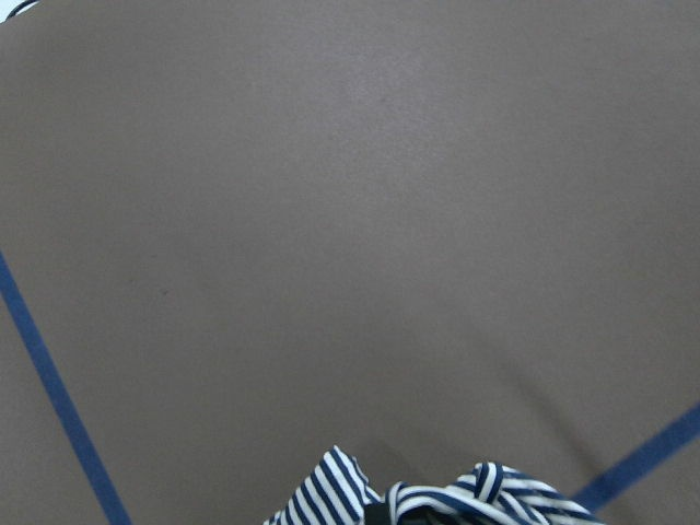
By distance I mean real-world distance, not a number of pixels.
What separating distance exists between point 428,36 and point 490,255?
0.12m

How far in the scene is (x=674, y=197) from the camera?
0.762ft

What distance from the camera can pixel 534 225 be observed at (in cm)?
24.0

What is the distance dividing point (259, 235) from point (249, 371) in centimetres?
6.8

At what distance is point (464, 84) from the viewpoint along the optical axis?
26.2 cm

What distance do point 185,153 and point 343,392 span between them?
155 mm

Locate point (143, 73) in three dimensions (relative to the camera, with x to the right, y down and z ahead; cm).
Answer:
(-12.2, -11.0, 29.6)

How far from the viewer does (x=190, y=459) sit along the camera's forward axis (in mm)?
240

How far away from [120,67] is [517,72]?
226 millimetres

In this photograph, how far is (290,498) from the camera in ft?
0.75

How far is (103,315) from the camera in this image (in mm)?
265

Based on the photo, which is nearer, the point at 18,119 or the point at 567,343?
the point at 567,343

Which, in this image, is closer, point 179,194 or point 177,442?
point 177,442

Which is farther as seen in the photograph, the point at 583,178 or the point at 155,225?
the point at 155,225

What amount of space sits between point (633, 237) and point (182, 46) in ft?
0.87

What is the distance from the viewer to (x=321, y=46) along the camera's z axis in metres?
0.28

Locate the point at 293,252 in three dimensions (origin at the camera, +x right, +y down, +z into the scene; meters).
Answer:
(-0.029, -0.004, 0.256)

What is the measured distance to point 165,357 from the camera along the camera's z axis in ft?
0.83

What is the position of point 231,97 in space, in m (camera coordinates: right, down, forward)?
(-0.067, -0.091, 0.283)

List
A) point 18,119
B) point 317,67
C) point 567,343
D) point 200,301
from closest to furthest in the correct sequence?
point 567,343
point 200,301
point 317,67
point 18,119

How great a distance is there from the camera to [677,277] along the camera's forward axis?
224 millimetres

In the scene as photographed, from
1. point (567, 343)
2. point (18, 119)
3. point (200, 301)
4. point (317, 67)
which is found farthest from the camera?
point (18, 119)
